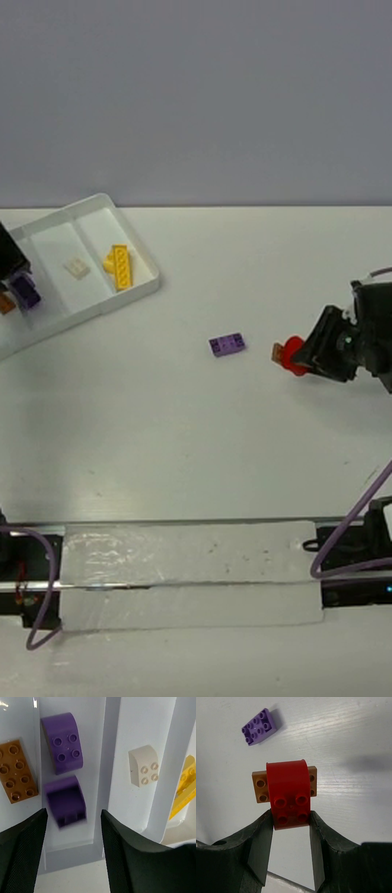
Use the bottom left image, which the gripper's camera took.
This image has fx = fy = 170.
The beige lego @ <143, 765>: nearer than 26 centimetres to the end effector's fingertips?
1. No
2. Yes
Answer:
2
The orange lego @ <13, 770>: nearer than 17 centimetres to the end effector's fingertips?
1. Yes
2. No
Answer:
1
